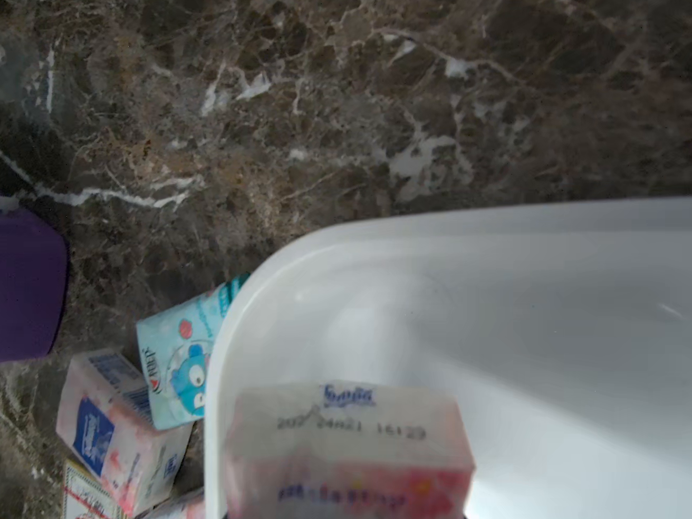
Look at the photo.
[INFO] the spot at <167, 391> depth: 16 cm.
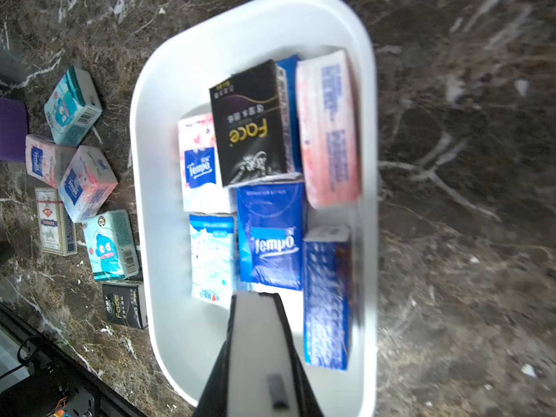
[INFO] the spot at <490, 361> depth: 16 cm.
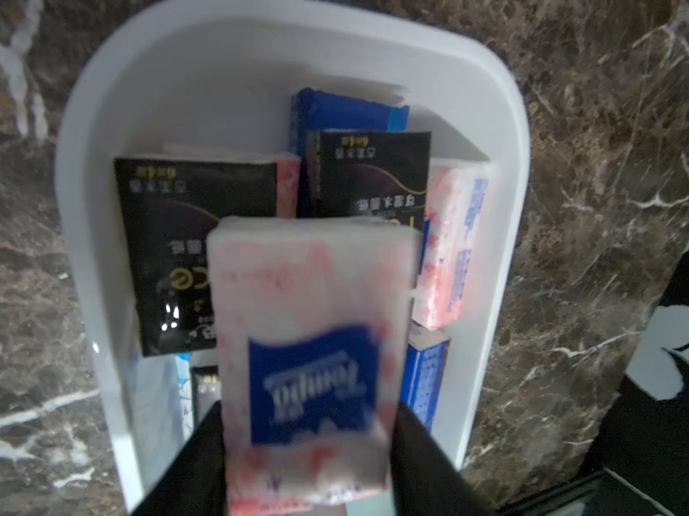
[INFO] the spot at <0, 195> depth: 10 cm.
